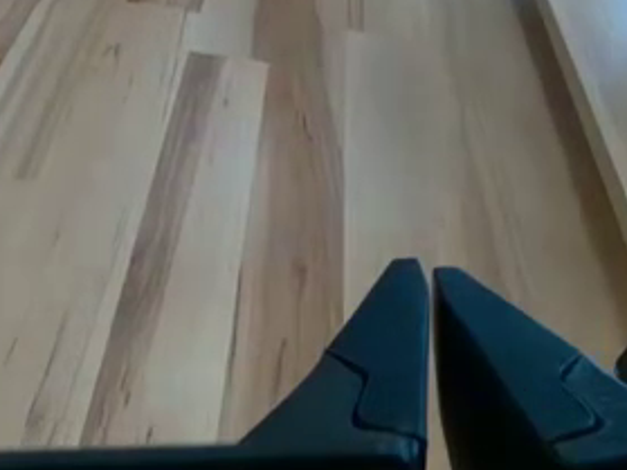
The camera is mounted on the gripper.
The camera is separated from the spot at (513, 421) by 6.5 cm.
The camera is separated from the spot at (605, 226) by 35.8 cm.
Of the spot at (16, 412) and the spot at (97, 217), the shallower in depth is the spot at (16, 412).
